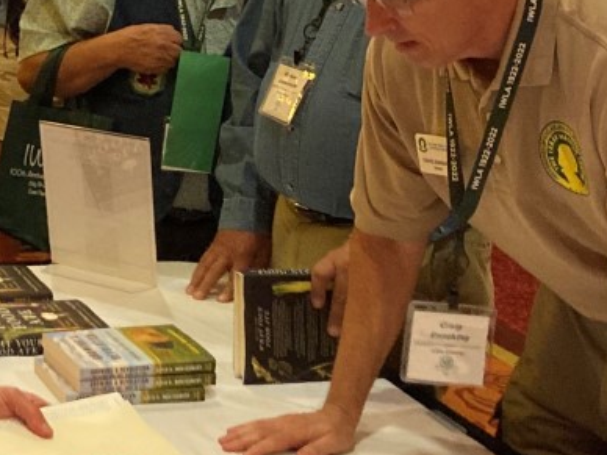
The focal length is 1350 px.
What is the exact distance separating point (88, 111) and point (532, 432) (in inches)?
42.8

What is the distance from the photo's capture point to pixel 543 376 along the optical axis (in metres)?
1.87

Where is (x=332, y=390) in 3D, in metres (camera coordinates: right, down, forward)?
(0.04, 0.21, 1.73)

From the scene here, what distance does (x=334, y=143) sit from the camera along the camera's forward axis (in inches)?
81.2

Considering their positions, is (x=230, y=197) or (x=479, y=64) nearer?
(x=479, y=64)

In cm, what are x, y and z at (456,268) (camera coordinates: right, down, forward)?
(23, 6, 208)

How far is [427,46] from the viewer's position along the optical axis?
1446 mm

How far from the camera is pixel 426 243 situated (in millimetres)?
1801

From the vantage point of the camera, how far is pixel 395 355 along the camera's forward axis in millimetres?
2040

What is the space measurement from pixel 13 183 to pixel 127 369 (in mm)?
1027

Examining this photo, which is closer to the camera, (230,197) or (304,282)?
(304,282)

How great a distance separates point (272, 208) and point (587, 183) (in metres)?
0.94

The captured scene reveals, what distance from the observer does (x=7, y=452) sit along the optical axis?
1.47 meters

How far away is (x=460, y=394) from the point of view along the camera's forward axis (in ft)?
12.0

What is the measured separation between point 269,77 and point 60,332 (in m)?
0.57

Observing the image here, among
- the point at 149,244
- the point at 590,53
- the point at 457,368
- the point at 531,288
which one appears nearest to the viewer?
the point at 590,53

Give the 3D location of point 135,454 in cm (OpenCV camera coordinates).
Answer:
(-18, 25, 148)

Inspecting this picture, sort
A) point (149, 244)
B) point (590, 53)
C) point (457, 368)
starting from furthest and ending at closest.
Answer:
1. point (149, 244)
2. point (457, 368)
3. point (590, 53)

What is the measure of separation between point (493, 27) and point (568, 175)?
0.18 m

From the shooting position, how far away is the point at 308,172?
2.10 m

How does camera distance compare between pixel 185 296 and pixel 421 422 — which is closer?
pixel 421 422

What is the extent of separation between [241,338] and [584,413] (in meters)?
0.46

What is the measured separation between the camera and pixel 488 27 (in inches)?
56.7
